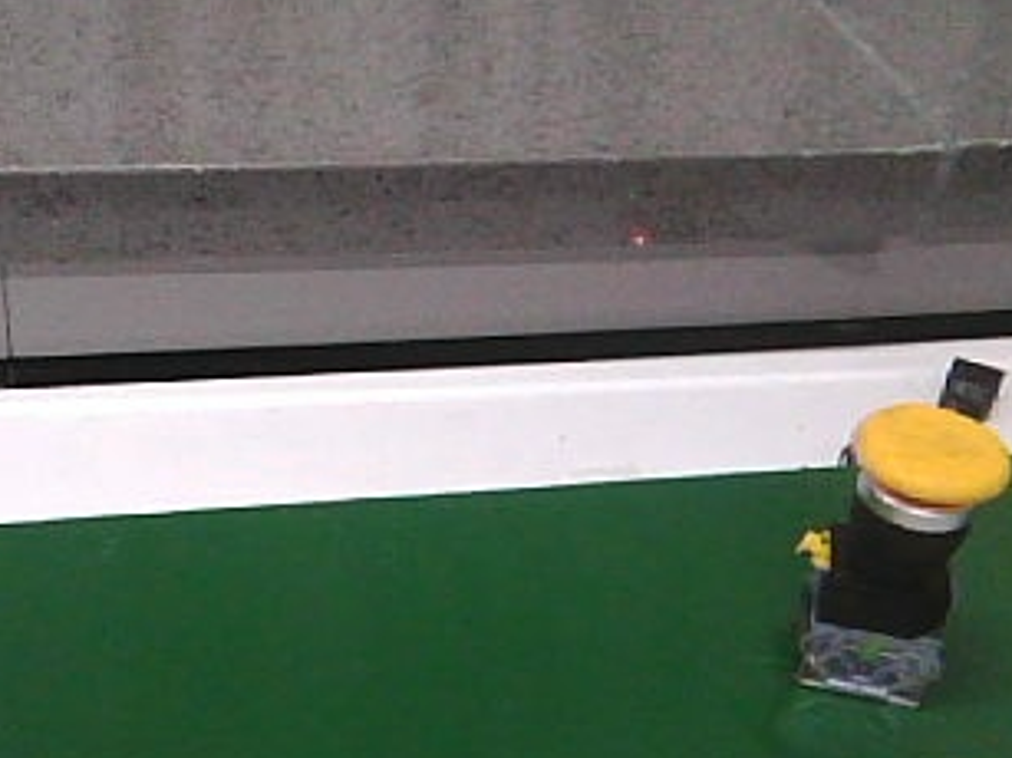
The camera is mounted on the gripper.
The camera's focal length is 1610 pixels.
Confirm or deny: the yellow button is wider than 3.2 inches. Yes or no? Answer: No
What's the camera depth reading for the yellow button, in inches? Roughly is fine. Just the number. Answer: 16
